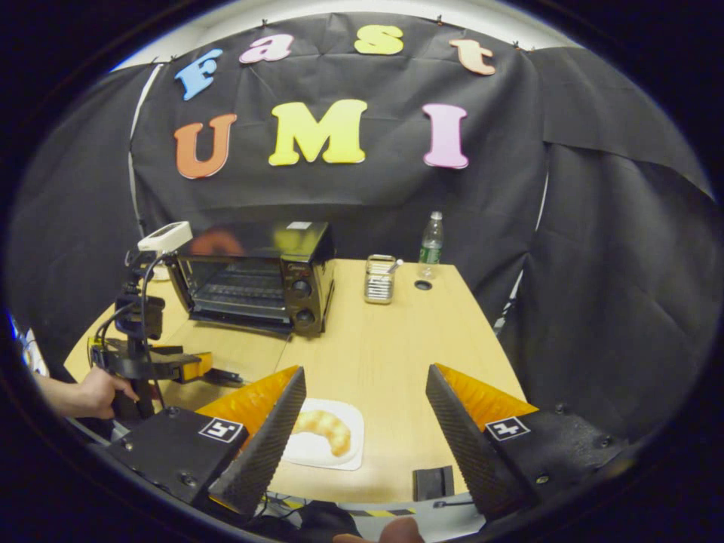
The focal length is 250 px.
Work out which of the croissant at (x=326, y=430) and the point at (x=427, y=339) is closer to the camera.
Should be the croissant at (x=326, y=430).
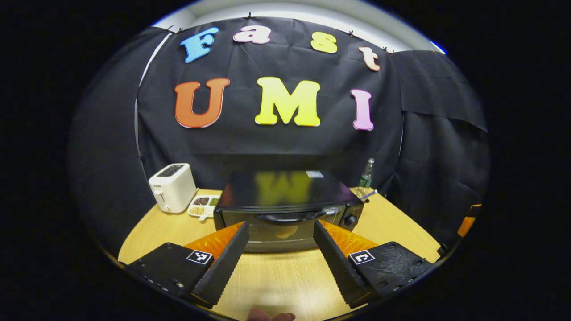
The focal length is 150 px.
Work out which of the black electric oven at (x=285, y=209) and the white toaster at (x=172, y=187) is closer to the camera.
Should be the black electric oven.
